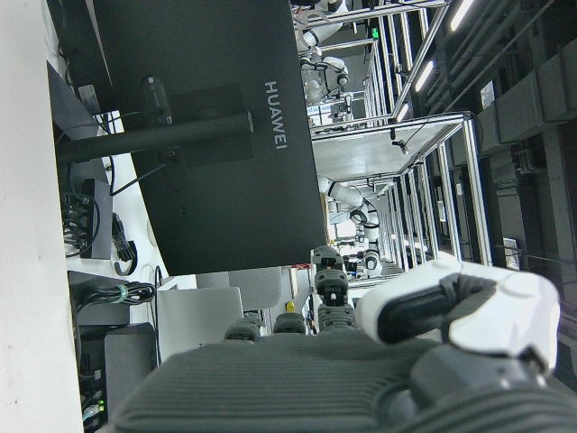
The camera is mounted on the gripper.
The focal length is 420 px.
the black monitor at 198,135/the spot at pixel 413,402 farther from lens ... The black monitor at 198,135.
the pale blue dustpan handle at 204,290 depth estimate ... Pale blue dustpan handle not visible.
